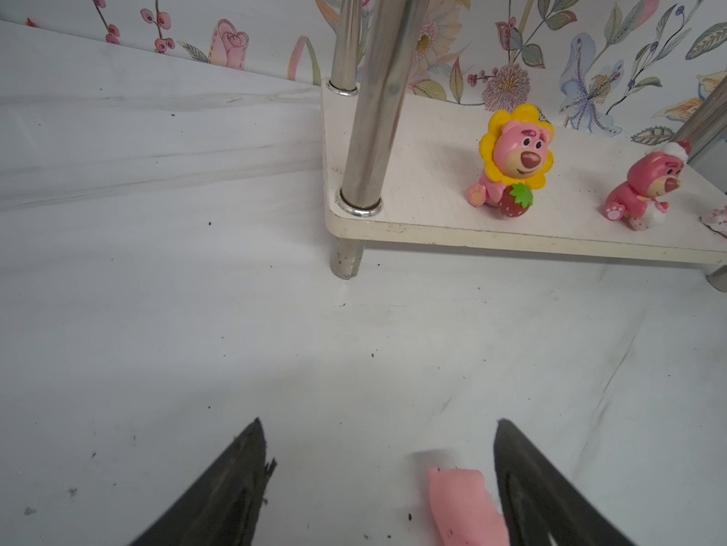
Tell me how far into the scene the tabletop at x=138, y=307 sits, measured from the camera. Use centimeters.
About 19.8 cm

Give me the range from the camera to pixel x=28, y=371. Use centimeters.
About 16.8 cm

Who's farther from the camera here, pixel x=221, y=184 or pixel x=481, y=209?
Pixel x=221, y=184

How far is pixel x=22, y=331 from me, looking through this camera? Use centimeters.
About 17.8 cm

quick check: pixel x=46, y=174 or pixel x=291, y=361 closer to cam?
Pixel x=291, y=361

